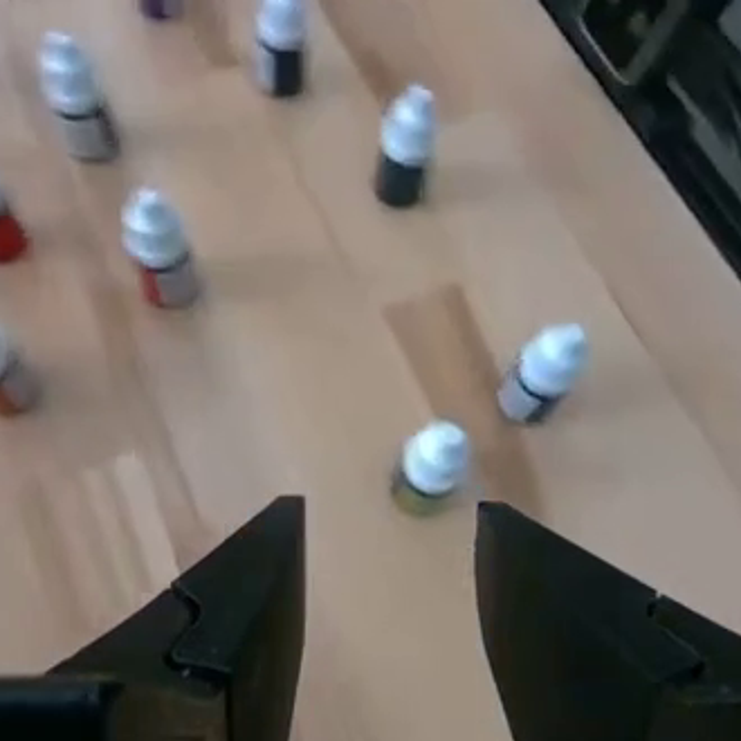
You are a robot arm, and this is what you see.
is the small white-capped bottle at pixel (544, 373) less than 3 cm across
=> yep
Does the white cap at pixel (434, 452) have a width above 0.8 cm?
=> yep
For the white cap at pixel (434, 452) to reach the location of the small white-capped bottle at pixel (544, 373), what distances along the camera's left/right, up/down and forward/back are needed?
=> right 3.5 cm / up 2.2 cm / forward 1.9 cm
